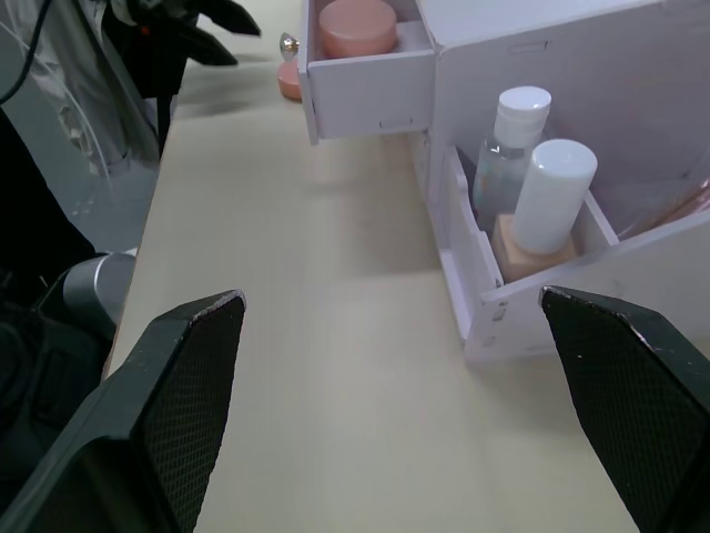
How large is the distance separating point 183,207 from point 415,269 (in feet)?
0.637

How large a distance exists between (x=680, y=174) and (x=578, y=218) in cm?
15.3

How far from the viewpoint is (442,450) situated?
0.744ft

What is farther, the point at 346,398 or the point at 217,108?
the point at 217,108

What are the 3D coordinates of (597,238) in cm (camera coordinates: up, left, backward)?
(1.1, -10.8, -19.8)

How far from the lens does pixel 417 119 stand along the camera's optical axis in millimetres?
261

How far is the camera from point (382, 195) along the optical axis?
34.2 cm

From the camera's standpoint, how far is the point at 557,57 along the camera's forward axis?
0.791ft

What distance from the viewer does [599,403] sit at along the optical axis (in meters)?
0.081

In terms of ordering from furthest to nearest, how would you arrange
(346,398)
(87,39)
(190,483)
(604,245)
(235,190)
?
(87,39), (235,190), (346,398), (604,245), (190,483)

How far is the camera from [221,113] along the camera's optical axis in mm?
427

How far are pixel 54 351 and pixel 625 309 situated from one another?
413 mm

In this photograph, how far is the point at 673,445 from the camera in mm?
63

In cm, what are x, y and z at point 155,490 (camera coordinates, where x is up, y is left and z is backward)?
(-3.1, 2.8, -5.9)

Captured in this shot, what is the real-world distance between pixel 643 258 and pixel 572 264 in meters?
0.028

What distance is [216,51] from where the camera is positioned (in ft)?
1.471

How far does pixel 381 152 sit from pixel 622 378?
32.2 cm

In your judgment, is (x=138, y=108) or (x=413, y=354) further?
(x=138, y=108)

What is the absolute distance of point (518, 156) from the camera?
22.3cm

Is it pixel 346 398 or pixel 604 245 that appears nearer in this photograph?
pixel 604 245

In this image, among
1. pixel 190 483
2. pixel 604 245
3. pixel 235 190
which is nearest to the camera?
pixel 190 483

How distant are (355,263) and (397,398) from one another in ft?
0.321

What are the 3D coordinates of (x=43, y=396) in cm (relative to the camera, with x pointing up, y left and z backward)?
(-10.3, 24.1, -33.0)
